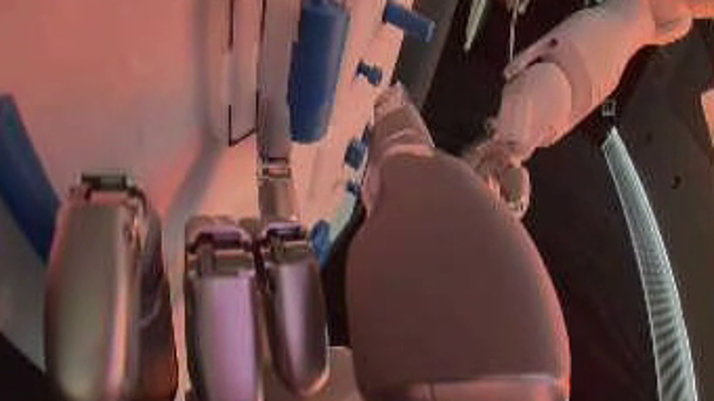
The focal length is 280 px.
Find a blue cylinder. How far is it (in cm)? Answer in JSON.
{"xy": [316, 57], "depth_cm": 12.7}
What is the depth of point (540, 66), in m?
0.32
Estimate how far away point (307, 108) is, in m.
0.14
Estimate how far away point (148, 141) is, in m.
0.10
